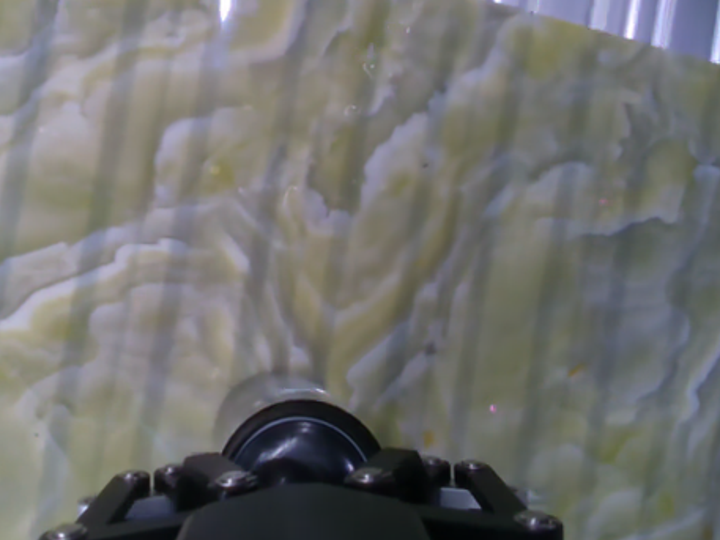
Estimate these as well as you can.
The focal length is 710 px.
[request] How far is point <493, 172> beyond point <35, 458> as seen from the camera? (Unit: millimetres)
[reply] 56
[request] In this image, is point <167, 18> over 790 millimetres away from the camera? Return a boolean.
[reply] False
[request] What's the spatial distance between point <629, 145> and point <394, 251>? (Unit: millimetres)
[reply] 148
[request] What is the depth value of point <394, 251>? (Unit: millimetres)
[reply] 377
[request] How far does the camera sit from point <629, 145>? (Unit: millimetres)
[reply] 409
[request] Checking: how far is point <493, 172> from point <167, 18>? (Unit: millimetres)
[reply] 186
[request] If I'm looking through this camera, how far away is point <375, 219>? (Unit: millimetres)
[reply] 374
